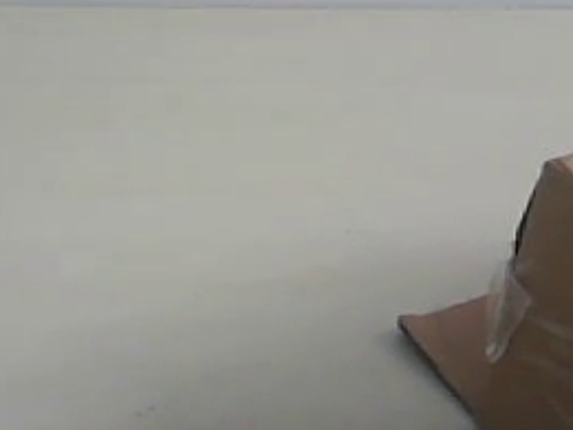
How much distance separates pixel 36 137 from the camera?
0.51m

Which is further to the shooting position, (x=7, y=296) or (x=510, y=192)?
(x=510, y=192)

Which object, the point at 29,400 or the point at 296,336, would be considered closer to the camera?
the point at 29,400

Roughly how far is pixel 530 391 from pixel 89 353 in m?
0.15

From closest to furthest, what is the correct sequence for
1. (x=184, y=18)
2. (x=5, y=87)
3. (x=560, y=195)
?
(x=560, y=195) < (x=5, y=87) < (x=184, y=18)

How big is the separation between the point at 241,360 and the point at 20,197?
14.3 centimetres

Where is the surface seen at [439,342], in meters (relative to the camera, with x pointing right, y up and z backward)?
(0.055, -0.046, -0.390)

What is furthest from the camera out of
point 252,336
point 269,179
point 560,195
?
point 269,179

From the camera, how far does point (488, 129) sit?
54.4 cm

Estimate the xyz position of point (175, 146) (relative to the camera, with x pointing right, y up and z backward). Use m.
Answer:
(-0.053, 0.032, -0.511)

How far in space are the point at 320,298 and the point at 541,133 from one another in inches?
7.23

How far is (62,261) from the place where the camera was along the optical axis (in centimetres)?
42.9

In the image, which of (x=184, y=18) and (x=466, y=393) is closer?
(x=466, y=393)

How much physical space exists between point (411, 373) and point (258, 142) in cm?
17.3

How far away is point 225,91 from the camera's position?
561 mm

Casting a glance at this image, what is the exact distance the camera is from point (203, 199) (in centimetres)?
47.3

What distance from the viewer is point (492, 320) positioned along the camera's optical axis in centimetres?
34.1

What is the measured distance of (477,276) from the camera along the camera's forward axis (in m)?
0.44

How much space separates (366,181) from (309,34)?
0.533 ft

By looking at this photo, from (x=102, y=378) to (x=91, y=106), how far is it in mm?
203

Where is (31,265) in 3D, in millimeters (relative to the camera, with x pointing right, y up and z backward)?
(-101, -20, -425)

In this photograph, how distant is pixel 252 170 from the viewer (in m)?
0.49

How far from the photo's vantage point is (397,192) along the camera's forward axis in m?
0.49
